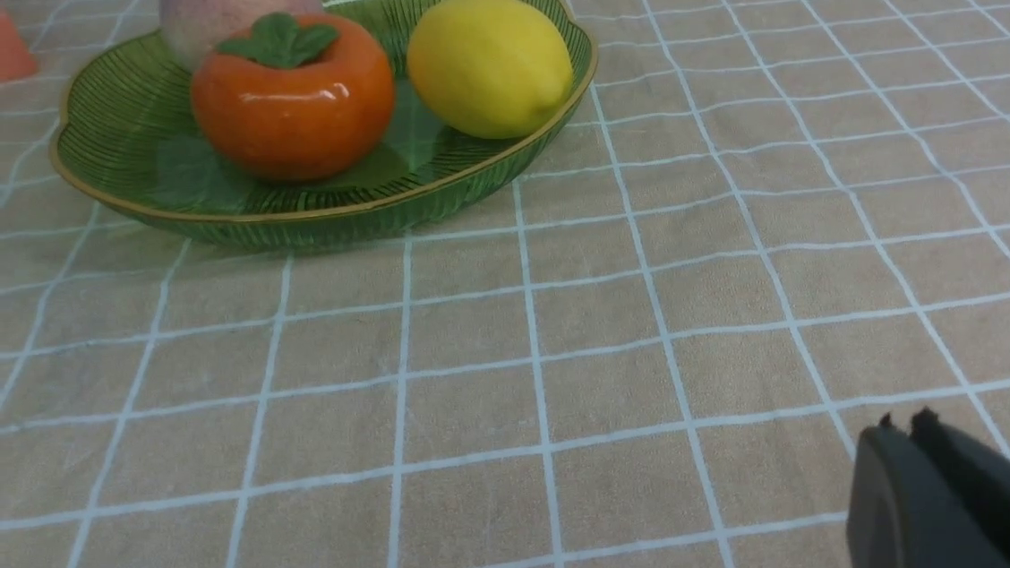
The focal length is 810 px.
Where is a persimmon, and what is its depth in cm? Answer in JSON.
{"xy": [293, 102], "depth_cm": 33.6}
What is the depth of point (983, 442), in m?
0.26
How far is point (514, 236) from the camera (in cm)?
34.6
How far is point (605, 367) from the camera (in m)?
0.29
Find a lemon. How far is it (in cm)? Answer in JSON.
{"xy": [489, 64], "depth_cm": 35.2}
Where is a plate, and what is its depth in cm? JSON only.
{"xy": [115, 133], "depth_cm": 38.6}
